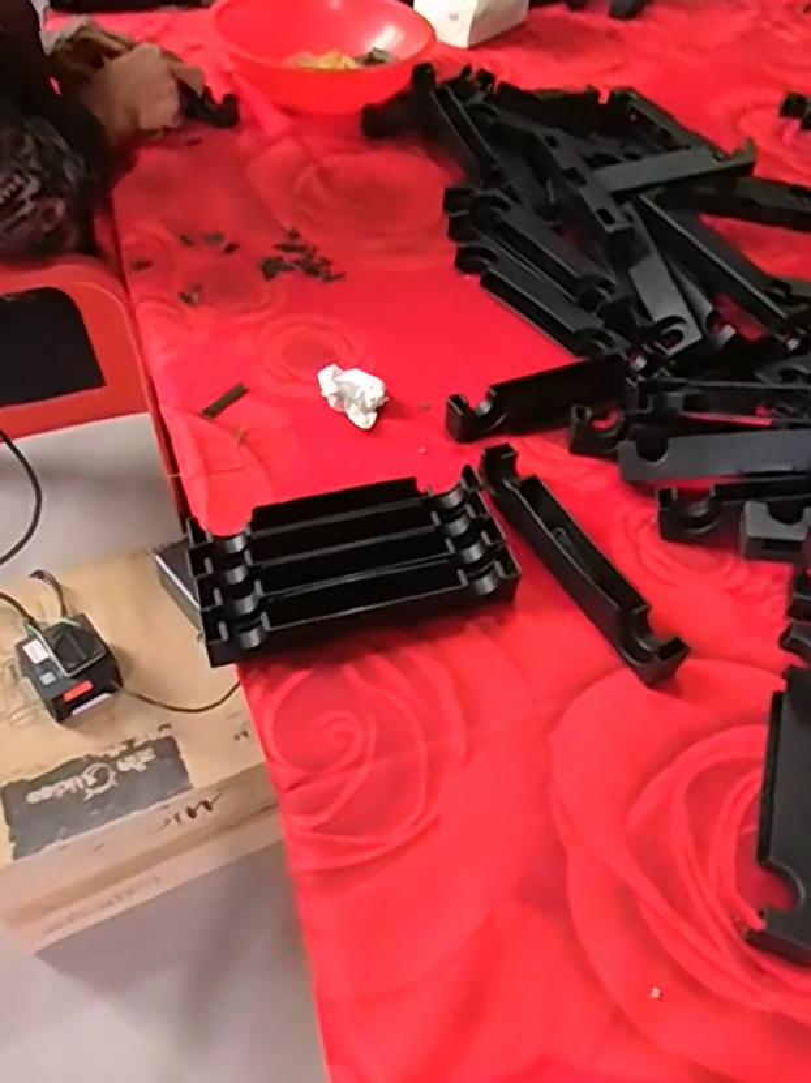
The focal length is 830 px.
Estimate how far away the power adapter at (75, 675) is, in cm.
80.3
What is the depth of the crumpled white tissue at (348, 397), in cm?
64.5
